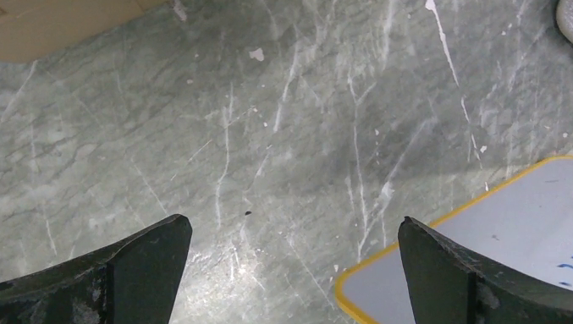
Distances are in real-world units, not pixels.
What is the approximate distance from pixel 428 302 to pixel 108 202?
0.293 metres

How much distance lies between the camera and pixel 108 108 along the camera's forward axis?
31.5 centimetres

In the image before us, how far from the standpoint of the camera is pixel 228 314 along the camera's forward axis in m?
0.357

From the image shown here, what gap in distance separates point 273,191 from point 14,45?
0.711 feet

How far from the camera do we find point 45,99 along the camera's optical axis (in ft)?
1.004

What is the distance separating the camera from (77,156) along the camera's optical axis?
0.315 metres

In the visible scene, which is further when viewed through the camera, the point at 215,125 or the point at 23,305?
the point at 215,125

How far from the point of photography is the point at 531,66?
1.264ft

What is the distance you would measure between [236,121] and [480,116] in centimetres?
25.6

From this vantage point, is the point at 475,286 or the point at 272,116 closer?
the point at 475,286

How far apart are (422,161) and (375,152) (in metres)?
0.055

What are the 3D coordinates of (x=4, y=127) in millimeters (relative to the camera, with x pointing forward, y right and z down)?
(303, -224, -27)

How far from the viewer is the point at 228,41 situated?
32.6 centimetres

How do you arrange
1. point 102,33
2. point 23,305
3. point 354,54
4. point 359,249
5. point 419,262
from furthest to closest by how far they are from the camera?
point 359,249 > point 354,54 > point 102,33 > point 419,262 > point 23,305

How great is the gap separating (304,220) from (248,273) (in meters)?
0.076

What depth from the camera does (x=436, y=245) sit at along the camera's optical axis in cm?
10.5

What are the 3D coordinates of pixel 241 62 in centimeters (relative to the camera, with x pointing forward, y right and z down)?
(33.0, -3.9, -8.8)

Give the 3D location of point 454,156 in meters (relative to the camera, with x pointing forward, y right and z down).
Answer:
(0.381, 0.180, -0.006)

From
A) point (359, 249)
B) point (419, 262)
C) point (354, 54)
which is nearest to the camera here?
point (419, 262)

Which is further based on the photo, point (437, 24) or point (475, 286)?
point (437, 24)

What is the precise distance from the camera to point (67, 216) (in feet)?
1.049

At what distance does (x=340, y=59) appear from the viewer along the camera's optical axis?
0.346m

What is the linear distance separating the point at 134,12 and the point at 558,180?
0.416 metres
